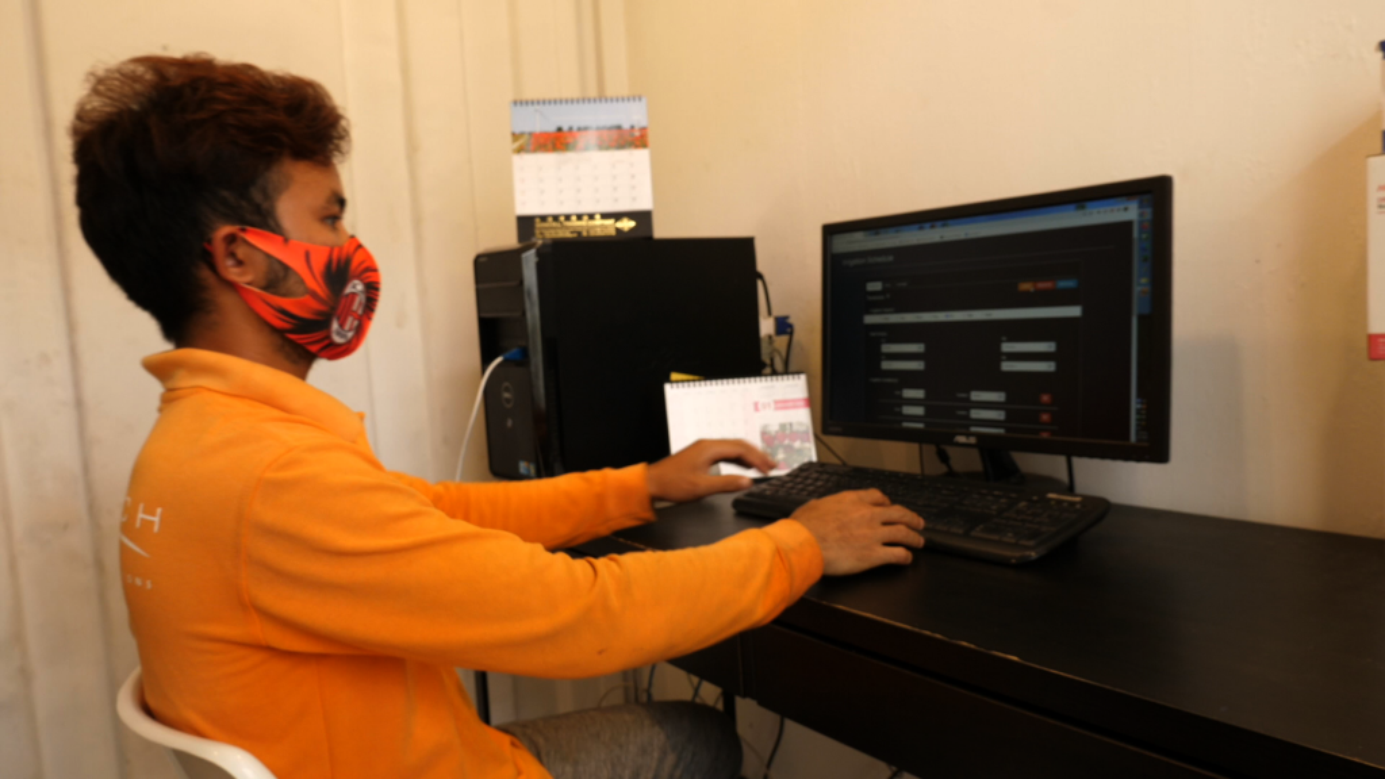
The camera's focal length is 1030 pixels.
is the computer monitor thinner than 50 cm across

yep

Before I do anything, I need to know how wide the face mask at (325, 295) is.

approximately 14 cm

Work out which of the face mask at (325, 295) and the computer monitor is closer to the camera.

the face mask

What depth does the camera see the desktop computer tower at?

approximately 130 cm

